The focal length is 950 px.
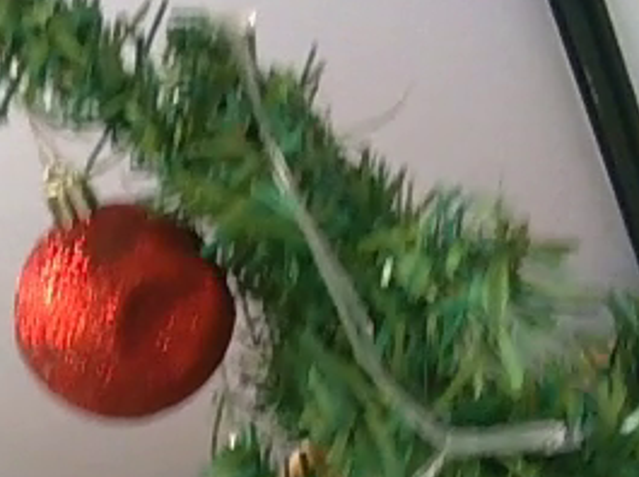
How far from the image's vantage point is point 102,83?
0.186 metres

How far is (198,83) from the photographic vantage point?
194mm

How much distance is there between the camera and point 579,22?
82.7 cm

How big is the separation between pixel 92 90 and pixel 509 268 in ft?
0.281

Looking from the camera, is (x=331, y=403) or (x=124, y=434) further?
(x=124, y=434)

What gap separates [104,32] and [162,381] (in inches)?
2.80

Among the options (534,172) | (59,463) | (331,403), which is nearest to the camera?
(331,403)

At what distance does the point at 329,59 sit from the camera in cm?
79.0

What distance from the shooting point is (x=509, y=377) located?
0.184 m

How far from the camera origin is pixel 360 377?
0.190m

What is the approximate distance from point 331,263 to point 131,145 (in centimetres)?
4.7

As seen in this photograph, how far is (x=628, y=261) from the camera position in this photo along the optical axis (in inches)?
36.10

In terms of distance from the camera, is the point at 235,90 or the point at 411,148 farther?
the point at 411,148

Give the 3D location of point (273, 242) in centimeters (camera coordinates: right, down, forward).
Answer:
(-1.0, 0.1, 19.8)

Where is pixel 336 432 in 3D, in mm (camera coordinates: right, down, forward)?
(3, 39, 190)

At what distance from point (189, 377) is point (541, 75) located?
2.317 ft

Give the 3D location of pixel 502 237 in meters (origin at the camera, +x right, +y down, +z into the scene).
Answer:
(0.032, 0.000, 0.178)

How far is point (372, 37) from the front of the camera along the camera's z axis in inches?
31.42

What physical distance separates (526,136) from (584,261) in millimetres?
132

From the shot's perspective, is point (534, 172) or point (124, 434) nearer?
point (124, 434)

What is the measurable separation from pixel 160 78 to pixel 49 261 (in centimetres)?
4.4

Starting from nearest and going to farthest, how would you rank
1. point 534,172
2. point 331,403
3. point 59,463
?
point 331,403 → point 59,463 → point 534,172

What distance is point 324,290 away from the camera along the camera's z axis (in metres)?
0.195
